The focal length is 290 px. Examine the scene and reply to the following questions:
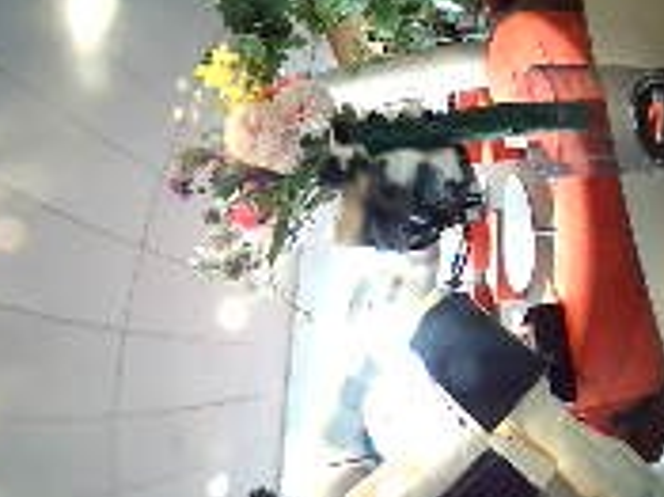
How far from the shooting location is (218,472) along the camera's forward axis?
194.5cm

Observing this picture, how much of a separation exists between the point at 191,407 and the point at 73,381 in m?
0.96

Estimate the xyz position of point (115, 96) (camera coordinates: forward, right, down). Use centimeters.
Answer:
(139.4, -138.0, -99.5)

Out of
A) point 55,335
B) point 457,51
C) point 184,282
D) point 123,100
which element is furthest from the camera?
point 457,51

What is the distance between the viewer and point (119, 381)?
1354 millimetres

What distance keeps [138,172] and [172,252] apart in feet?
1.99

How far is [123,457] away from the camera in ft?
4.08

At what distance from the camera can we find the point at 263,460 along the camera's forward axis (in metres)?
2.52

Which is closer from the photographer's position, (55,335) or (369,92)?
(55,335)

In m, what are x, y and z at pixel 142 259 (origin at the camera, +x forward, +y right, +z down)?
(1.612, -1.222, 0.076)

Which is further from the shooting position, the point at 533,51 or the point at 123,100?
the point at 123,100

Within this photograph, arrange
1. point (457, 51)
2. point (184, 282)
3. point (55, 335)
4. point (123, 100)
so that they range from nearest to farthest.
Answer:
1. point (55, 335)
2. point (123, 100)
3. point (184, 282)
4. point (457, 51)

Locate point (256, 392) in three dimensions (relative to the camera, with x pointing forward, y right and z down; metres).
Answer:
(2.581, -0.730, 1.433)

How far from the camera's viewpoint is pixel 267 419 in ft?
8.79

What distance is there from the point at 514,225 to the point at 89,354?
2.85 meters

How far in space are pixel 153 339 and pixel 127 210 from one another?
2.853ft

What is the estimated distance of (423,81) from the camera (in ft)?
8.41

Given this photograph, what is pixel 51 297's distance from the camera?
104.4 cm

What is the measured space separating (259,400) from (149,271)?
1.75 m

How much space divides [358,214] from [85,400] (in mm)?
1869

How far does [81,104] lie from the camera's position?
3.855 ft

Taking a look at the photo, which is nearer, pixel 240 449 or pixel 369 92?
pixel 240 449

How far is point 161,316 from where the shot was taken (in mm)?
1719
